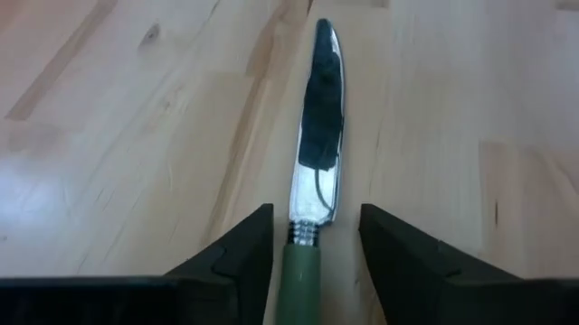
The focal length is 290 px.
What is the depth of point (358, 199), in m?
0.097
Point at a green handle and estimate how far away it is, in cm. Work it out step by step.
Location: (298, 298)
Endpoints: (280, 284), (319, 284)
Size in pixels = 319 - 280 = 39 px
Actual size ~ 1.1 cm
Depth = focal length * actual size / size in pixels = 290 * 1.1 / 39 = 8.2 cm
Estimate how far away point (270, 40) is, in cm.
13.3
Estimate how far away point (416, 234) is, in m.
0.079
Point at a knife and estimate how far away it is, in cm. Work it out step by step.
Location: (314, 194)
Endpoints: (294, 171), (339, 176)
Size in pixels = sqrt((339 - 294)**2 + (176 - 171)**2) = 45 px
Actual size ~ 1.5 cm
Depth = focal length * actual size / size in pixels = 290 * 1.5 / 45 = 9.7 cm
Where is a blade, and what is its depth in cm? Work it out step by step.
Location: (318, 159)
Endpoints: (302, 119), (343, 124)
Size in pixels = sqrt((343 - 302)**2 + (124 - 119)**2) = 41 px
Actual size ~ 1.5 cm
Depth = focal length * actual size / size in pixels = 290 * 1.5 / 41 = 10.6 cm
